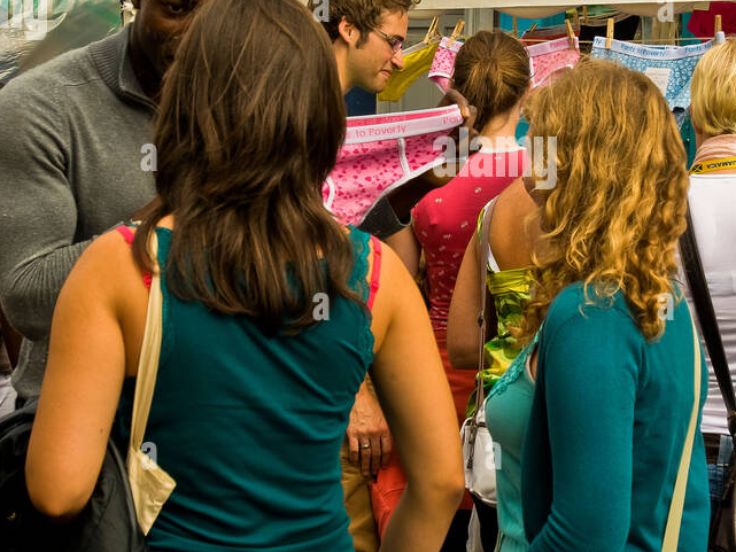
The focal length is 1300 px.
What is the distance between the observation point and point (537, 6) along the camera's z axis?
5.00 metres

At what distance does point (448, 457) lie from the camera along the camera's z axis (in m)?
2.04

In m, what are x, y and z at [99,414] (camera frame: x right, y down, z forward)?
(-0.35, 0.18, 1.77)

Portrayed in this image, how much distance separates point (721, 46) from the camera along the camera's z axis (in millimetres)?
3087

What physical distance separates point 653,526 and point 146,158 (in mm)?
1131

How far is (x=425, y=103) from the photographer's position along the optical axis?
31.4 ft

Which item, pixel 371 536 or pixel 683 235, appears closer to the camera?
pixel 683 235

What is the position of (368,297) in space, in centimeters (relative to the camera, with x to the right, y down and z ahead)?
(0, 3, 191)

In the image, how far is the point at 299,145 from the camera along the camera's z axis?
184 centimetres

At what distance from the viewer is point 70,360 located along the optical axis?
176 cm

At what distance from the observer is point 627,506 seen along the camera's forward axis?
203cm

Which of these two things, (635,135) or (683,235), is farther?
(683,235)

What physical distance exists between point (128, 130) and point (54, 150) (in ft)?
0.53

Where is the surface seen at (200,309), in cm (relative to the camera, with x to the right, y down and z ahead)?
(-22, 4, 178)

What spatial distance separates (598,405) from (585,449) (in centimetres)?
7

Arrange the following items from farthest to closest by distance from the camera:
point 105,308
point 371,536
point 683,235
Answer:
point 371,536
point 683,235
point 105,308

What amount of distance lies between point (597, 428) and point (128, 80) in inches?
43.7

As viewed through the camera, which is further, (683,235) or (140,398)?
(683,235)

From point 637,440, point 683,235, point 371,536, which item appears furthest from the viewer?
point 371,536

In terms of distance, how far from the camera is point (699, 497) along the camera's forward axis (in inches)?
88.5

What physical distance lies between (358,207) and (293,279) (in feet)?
7.24

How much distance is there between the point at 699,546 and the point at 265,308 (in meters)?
0.97

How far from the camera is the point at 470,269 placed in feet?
11.3
